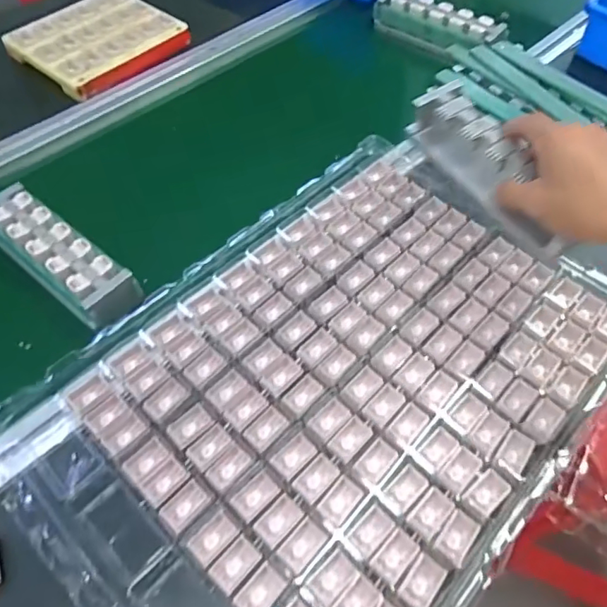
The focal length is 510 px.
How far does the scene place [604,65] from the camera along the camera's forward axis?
72.4 centimetres

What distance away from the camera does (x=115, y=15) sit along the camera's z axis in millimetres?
744

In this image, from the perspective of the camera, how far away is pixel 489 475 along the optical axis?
411 mm

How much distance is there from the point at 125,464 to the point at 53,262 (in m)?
0.210

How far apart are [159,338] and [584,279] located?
0.413m

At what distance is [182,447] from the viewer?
1.360 ft

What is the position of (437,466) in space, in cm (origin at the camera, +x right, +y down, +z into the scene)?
(10.7, 13.0, 41.3)

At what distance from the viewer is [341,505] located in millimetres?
397

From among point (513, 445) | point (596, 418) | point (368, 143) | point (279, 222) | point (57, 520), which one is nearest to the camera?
point (57, 520)

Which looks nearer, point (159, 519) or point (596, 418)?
point (159, 519)

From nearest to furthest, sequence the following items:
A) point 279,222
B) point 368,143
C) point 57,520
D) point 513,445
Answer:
point 57,520 < point 513,445 < point 279,222 < point 368,143

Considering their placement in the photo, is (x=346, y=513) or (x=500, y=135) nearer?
(x=346, y=513)

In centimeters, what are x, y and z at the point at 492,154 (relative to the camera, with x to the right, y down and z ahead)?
(16.6, -13.2, 45.2)

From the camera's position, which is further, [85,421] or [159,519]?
[85,421]

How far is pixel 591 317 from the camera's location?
494mm

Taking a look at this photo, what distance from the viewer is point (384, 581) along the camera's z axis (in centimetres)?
36.9

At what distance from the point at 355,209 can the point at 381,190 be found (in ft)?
0.138

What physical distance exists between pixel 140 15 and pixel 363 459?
700 millimetres

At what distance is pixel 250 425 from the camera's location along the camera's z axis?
0.427 metres

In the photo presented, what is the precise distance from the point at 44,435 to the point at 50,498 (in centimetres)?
5.9

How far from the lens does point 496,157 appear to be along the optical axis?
448mm

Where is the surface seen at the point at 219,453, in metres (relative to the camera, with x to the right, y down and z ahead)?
(-0.068, 0.122, 0.419)

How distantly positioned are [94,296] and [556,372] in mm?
423
